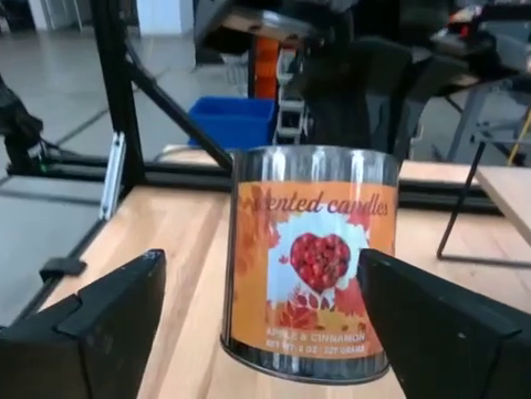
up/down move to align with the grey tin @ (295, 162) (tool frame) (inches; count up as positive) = 0.9
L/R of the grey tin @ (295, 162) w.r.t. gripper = right
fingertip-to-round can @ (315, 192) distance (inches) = 1.6
